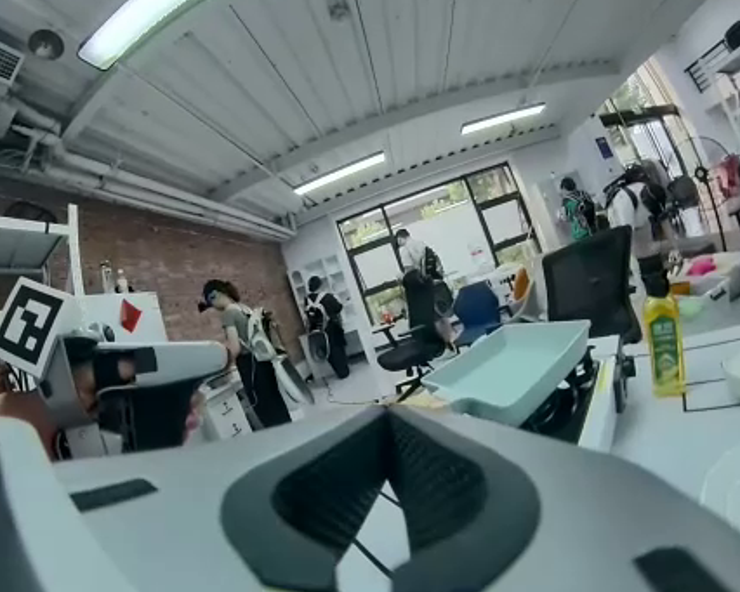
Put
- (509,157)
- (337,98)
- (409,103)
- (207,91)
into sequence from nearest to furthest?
1. (207,91)
2. (337,98)
3. (409,103)
4. (509,157)

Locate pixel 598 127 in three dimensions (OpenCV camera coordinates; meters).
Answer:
(4.294, -3.131, 3.338)

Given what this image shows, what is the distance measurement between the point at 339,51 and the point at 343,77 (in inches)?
11.71

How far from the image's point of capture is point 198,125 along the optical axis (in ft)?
6.010

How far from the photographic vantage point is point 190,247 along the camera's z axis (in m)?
2.620

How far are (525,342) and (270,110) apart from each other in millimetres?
2629

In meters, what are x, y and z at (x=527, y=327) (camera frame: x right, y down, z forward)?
(0.251, 0.054, 0.381)

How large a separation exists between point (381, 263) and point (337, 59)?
2847 millimetres

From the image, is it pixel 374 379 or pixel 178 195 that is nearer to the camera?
pixel 178 195

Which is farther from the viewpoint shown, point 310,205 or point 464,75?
point 310,205

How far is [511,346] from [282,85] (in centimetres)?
245.4

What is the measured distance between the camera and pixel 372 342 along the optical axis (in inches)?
155.15

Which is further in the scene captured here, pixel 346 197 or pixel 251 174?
pixel 346 197

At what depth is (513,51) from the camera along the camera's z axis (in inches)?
70.19

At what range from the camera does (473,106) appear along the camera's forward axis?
269.4 centimetres

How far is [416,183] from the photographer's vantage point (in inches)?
156.39

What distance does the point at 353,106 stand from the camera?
2.274m

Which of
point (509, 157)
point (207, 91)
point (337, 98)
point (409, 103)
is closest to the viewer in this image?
point (207, 91)

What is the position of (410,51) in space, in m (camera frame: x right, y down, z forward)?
(0.319, -2.077, 1.683)

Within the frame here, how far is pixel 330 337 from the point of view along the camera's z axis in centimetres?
353.8

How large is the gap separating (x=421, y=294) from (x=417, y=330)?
1.146ft

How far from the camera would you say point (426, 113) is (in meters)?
2.411

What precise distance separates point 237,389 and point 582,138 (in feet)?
20.656
